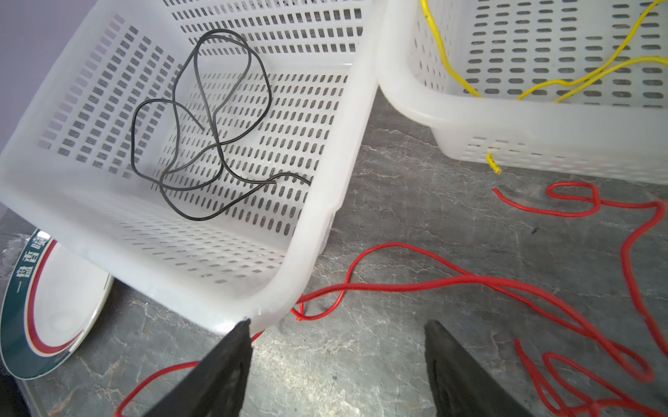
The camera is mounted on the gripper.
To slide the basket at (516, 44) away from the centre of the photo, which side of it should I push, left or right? left
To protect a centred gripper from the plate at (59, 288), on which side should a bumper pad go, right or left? left
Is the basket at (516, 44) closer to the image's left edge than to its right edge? no
